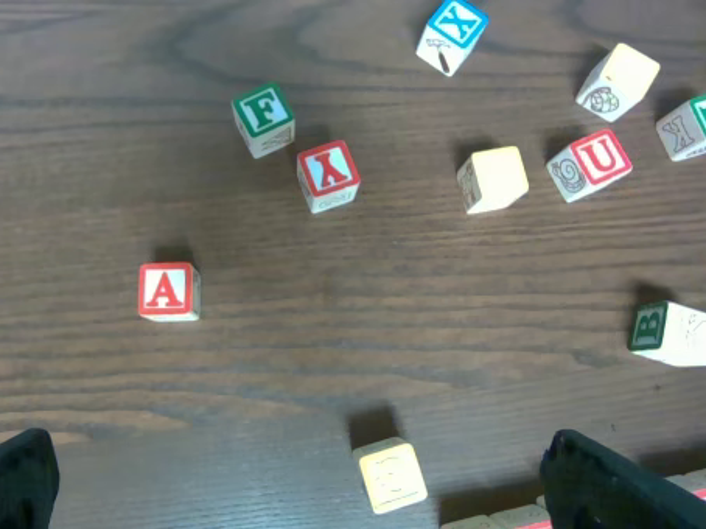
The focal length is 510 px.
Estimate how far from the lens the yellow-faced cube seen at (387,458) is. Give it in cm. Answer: 27 cm from the camera.
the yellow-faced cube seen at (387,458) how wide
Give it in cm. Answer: Around 3 cm across.
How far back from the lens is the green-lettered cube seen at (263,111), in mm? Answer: Looks like 310 mm.
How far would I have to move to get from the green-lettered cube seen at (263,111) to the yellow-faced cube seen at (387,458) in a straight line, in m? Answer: It comes to 0.21 m.
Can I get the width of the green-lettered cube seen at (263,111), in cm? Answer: The green-lettered cube seen at (263,111): about 3 cm.
